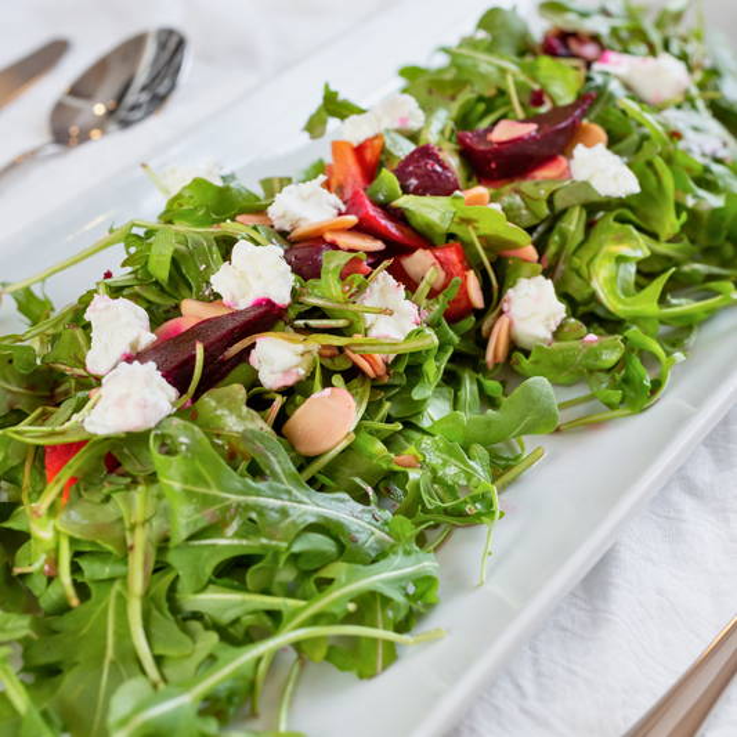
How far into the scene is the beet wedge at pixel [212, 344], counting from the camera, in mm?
About 287 mm.
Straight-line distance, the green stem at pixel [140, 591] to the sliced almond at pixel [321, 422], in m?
About 0.065 m.
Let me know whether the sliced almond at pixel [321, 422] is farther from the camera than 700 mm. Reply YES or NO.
NO.
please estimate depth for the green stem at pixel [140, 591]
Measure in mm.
About 257 mm.
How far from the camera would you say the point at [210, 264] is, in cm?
About 31.1 cm.
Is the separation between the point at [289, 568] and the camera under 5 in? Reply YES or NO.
NO.
